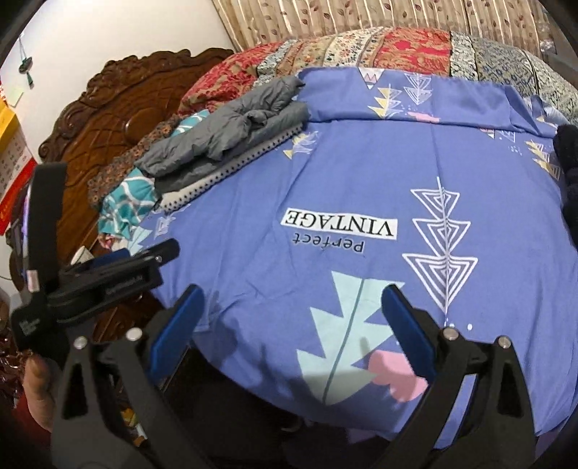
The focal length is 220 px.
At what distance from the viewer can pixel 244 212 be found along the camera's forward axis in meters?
0.412

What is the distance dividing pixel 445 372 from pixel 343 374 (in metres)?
0.171

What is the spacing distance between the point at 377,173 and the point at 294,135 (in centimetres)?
30.2

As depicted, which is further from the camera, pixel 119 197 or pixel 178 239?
pixel 119 197

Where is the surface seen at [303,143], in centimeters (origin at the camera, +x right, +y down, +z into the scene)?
(2.8, -20.9, 50.9)

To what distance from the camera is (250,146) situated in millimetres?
533

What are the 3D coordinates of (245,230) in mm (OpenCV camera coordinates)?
(-79, 2, 371)

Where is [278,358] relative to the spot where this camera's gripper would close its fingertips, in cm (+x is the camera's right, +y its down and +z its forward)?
(-1.6, 10.6, 8.7)

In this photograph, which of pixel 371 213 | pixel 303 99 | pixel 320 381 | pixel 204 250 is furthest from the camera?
pixel 303 99

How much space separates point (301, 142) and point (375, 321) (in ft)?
1.440

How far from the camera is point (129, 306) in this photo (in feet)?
1.647

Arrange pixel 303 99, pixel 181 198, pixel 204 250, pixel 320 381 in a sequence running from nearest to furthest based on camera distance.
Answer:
pixel 320 381
pixel 204 250
pixel 181 198
pixel 303 99

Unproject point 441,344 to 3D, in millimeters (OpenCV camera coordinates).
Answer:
(56, 43, 60)

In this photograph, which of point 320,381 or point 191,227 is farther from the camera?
point 191,227

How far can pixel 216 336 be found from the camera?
25.2 centimetres

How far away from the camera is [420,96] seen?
452mm

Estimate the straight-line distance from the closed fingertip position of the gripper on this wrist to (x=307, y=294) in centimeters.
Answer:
13.9

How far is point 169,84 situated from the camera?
877mm

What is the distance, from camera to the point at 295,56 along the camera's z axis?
2.156 feet

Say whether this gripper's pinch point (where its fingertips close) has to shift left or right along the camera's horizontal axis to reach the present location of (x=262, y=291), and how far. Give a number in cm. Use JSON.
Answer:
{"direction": "left", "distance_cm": 3.9}

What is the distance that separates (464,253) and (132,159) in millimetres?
938

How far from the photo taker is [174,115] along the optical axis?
703 mm

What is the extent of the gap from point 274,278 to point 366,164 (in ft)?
0.883

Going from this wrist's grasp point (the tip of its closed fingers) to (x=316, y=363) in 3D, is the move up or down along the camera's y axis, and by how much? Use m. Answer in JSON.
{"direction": "down", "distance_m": 0.103}

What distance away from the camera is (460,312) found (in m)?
0.175

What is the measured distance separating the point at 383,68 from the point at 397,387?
28.75 inches

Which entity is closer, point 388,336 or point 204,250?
point 388,336
